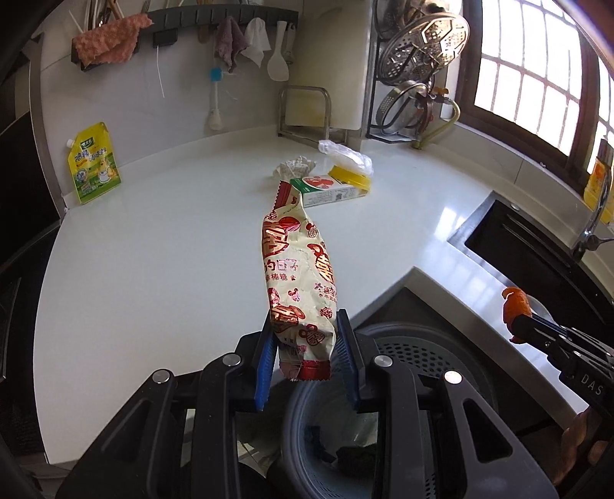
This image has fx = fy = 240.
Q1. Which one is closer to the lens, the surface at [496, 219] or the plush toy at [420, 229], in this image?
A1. This image doesn't seem to have a plush toy in it.

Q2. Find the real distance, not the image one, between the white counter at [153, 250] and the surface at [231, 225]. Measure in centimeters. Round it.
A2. 12 centimetres

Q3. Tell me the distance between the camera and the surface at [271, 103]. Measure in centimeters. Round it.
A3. 60 centimetres

